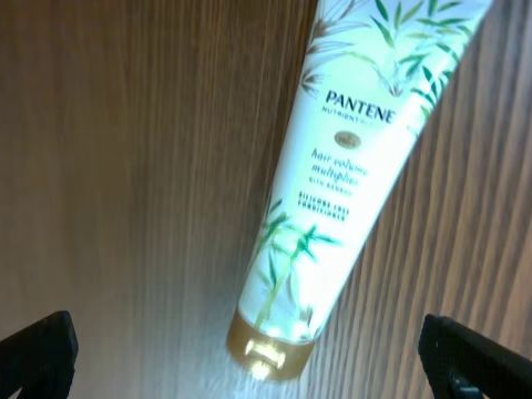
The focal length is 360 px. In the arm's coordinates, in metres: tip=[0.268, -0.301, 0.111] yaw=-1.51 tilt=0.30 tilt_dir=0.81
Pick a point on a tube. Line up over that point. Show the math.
Tube: at (387, 45)
Spot straight below the gripper: (293, 237)
Gap right in the image: about 0.039 m
Gap up in the image: about 0.089 m
Image right, in the arm's axes = (cos(yaw), sin(yaw)) = (cos(-1.51), sin(-1.51)) = (0.061, -0.998)
Image up, in the arm's axes = (-sin(yaw), cos(yaw)) = (0.998, 0.061)
Move = gap right * image right + gap up * image up = 0.039 * (0.061, -0.998) + 0.089 * (0.998, 0.061) = (0.091, -0.033) m
New position = tip + move = (0.268, -0.301) + (0.091, -0.033) = (0.359, -0.334) m
Length of the move = sqrt(0.091^2 + (-0.033)^2) = 0.097 m
Already lined up (within 0.02 m)? 0.097 >= 0.02, so no
